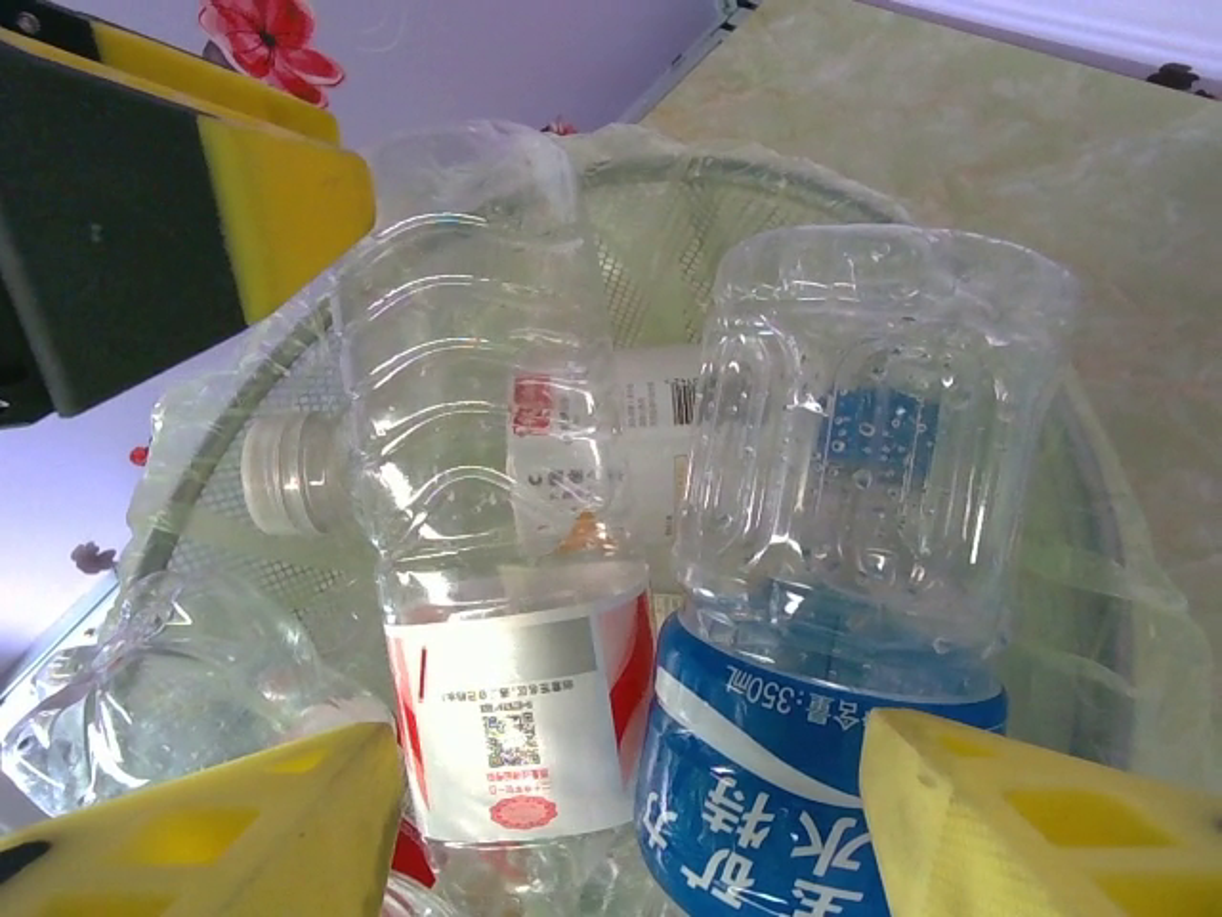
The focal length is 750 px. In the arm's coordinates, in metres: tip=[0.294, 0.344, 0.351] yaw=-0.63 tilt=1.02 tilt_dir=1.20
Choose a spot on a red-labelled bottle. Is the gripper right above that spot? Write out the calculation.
Red-labelled bottle: at (506, 734)
Where the gripper would land: (729, 789)
Offset right in the picture ≈ -0.053 m
Offset up in the picture ≈ 0.016 m
Picture right, in the arm's axes = (cos(yaw), sin(yaw)) = (cos(-0.63), sin(-0.63)) = (0.808, -0.589)
Picture up, in the arm's axes = (-sin(yaw), cos(yaw)) = (0.589, 0.808)
Move = offset right * picture right + offset up * picture up = -0.053 * (0.808, -0.589) + 0.016 * (0.589, 0.808) = (-0.033, 0.044) m
New position = tip + move = (0.294, 0.344) + (-0.033, 0.044) = (0.261, 0.388) m
Distance to move = sqrt((-0.033)^2 + 0.044^2) = 0.055 m
Lined up (within 0.02 m)? 0.055 >= 0.02, so no
